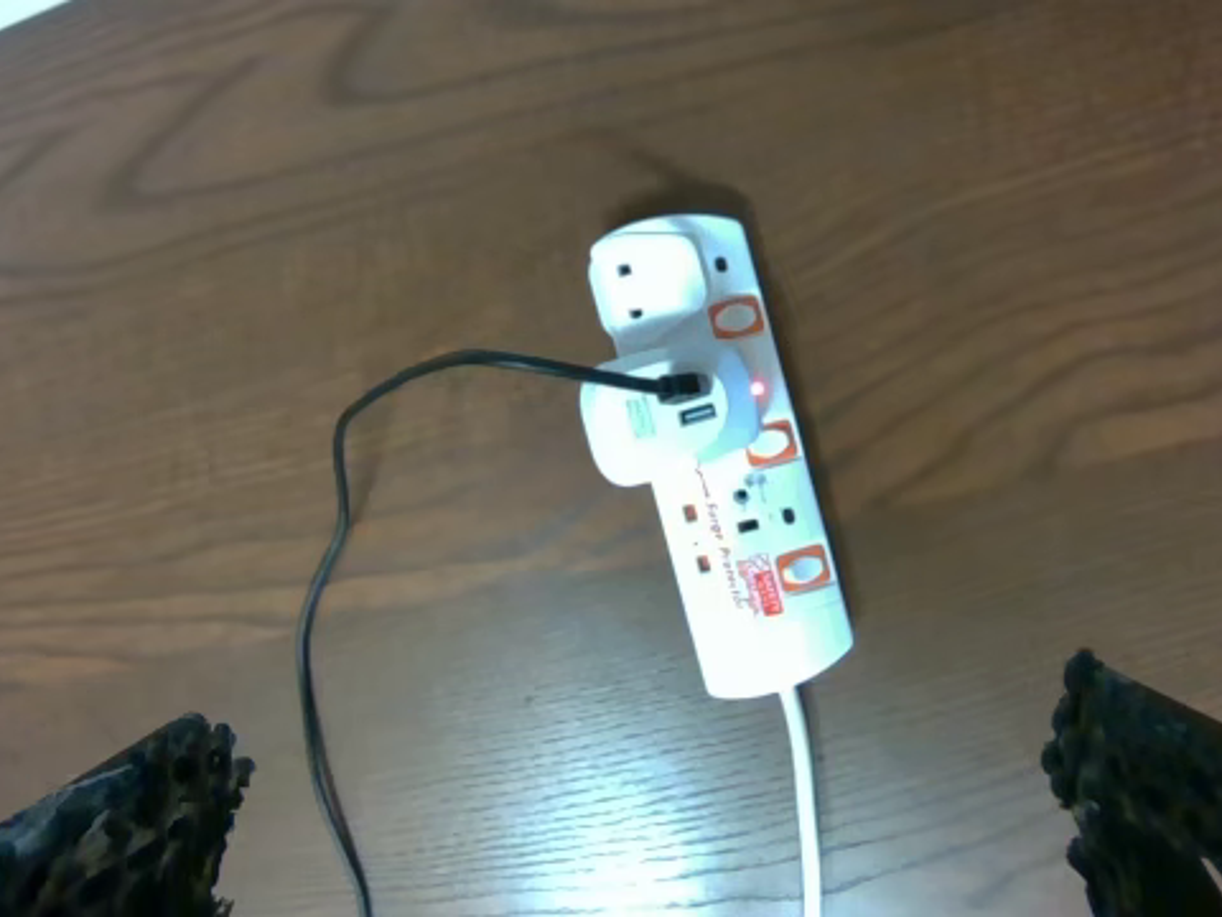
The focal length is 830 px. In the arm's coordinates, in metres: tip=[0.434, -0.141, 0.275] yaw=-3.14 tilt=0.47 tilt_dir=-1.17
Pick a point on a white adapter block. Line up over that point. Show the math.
White adapter block: pixel (670, 266)
Spot straight below the gripper: (730, 539)
Error right in the image ≈ -0.024 m
Error up in the image ≈ 0.114 m
Image right, in the arm's axes = (cos(yaw), sin(yaw)) = (cos(-3.14), sin(-3.14)) = (-1.000, -0.002)
Image up, in the arm's axes = (-sin(yaw), cos(yaw)) = (0.002, -1.000)
Move = error right · image right + error up · image up = -0.024 · (-1.000, -0.002) + 0.114 · (0.002, -1.000) = (0.024, -0.114) m
Goal = tip + move = (0.434, -0.141) + (0.024, -0.114) = (0.458, -0.255) m
Distance to move = √(0.024² + (-0.114)²) = 0.116 m
Lined up already (within 0.02 m)? 0.116 ≥ 0.02, so no
